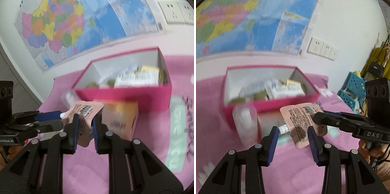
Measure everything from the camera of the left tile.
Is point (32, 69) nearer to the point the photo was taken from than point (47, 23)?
no

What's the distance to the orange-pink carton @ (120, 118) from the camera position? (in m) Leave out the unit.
0.179

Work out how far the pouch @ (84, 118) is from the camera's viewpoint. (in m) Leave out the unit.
0.116

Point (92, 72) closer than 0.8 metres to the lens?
yes

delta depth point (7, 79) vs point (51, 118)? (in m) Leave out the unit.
0.733

